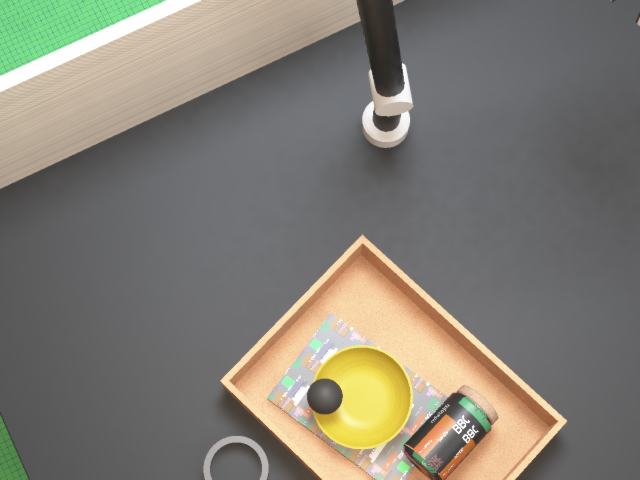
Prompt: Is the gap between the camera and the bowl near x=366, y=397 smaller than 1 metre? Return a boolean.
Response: False

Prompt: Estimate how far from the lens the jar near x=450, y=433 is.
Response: The jar near x=450, y=433 sits about 1.80 metres away.

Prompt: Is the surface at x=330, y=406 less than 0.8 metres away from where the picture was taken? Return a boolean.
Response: False

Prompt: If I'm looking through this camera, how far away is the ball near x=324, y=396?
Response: Estimated at 1.81 metres.

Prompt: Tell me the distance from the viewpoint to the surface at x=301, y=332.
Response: About 1.92 metres from the camera.

